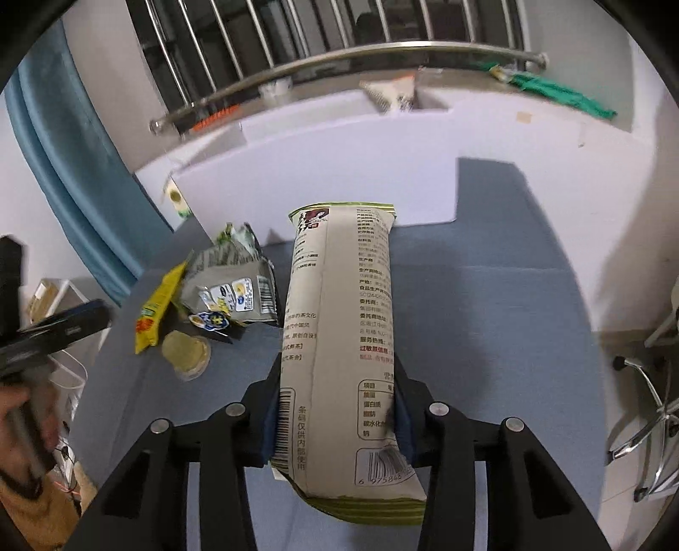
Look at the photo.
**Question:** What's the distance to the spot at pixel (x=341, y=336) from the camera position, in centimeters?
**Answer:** 10.3 centimeters from the camera.

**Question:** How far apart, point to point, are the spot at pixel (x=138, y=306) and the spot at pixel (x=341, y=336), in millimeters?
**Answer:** Estimated: 340 millimeters.

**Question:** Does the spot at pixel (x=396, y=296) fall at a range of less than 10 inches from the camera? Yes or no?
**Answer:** yes

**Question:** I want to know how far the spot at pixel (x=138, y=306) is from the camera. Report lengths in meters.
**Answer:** Looks like 0.294 meters.

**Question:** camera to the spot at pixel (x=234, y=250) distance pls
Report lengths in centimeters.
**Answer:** It's roughly 20.6 centimeters from the lens.

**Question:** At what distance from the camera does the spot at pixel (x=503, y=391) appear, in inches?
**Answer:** 5.5 inches from the camera.

